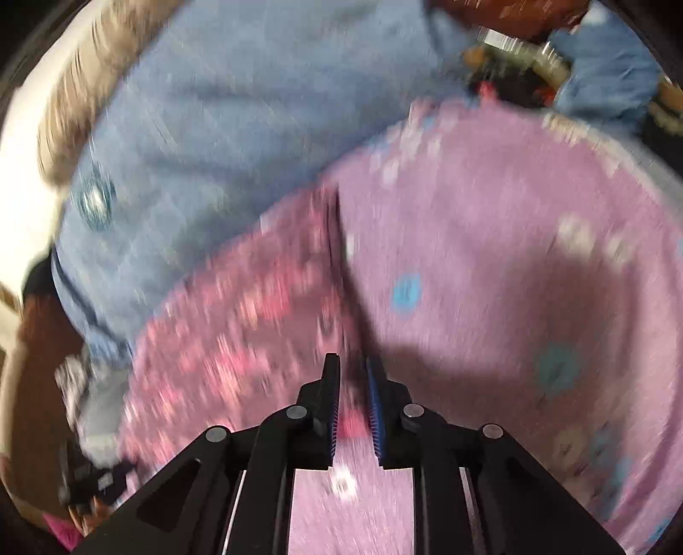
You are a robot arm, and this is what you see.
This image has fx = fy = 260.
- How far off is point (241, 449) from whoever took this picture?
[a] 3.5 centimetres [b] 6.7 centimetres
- [b] 6.7 centimetres
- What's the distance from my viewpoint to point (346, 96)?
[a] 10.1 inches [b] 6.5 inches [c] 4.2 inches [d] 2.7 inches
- [a] 10.1 inches
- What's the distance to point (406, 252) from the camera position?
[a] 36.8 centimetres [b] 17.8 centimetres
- [b] 17.8 centimetres
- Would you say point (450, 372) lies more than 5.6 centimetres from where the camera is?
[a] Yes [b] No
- [a] Yes
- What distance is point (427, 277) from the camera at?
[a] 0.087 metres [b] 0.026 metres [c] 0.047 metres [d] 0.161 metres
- [d] 0.161 metres
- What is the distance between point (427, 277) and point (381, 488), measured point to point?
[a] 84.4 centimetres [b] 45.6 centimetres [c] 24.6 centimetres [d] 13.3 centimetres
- [d] 13.3 centimetres
